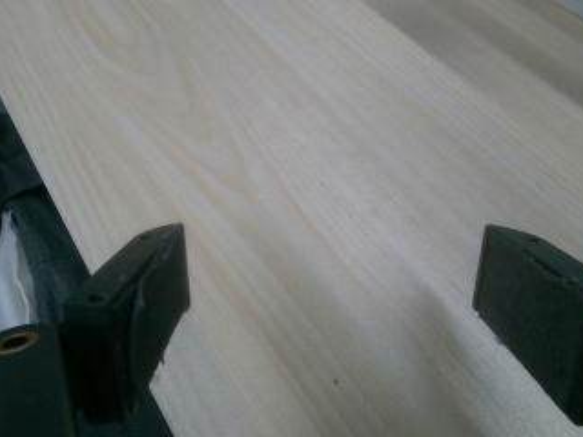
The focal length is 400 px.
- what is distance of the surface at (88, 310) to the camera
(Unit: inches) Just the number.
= 2.4
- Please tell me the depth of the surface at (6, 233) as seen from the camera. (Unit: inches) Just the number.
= 9.5
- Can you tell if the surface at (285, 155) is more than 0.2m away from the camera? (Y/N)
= N
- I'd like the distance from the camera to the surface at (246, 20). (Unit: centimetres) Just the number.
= 17.9
